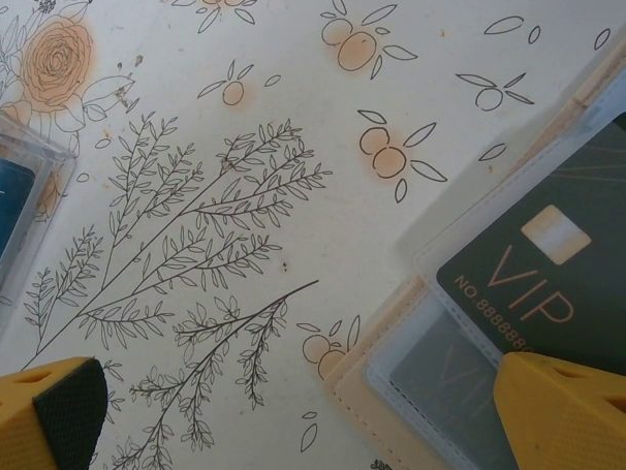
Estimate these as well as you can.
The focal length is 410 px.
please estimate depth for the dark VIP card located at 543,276 9 centimeters
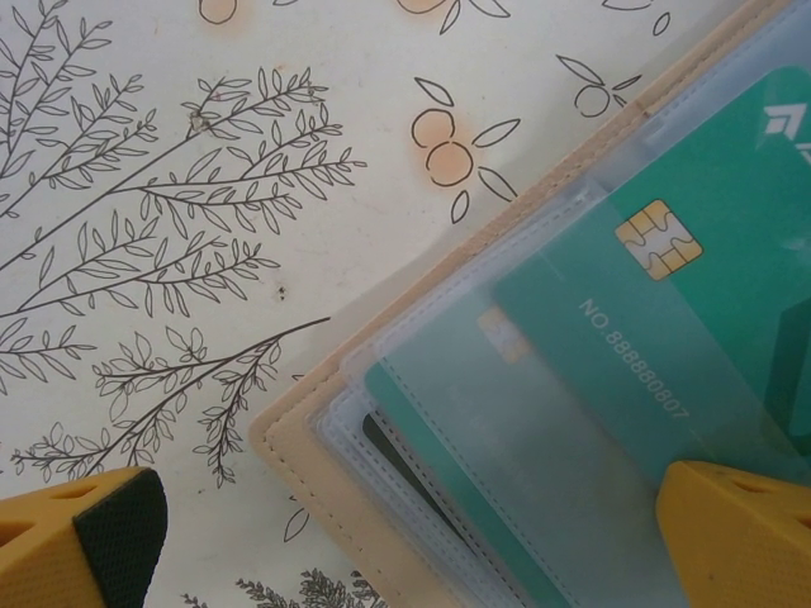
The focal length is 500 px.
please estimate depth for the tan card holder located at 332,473 11 centimeters
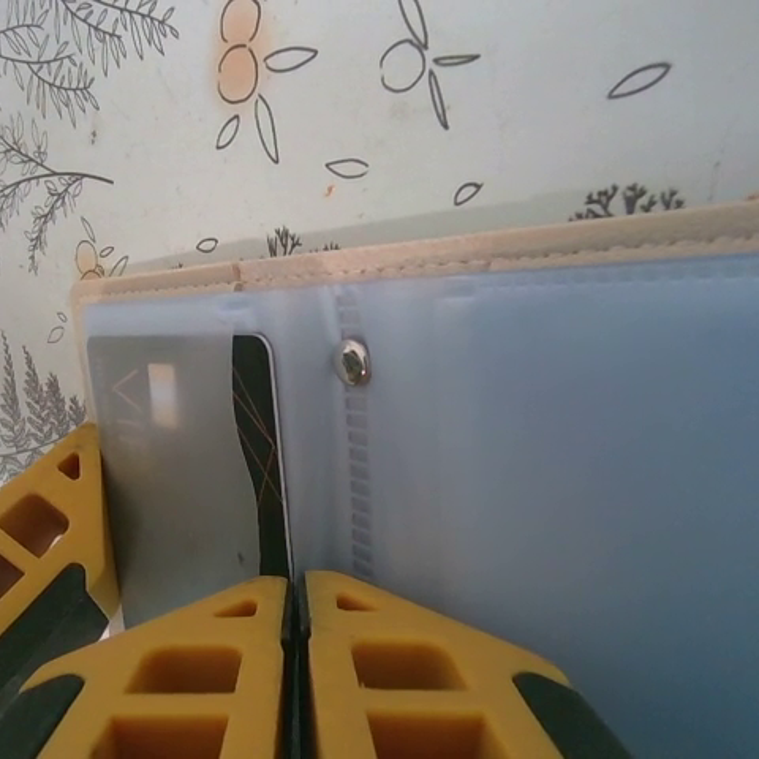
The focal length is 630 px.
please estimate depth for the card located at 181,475 12 centimeters
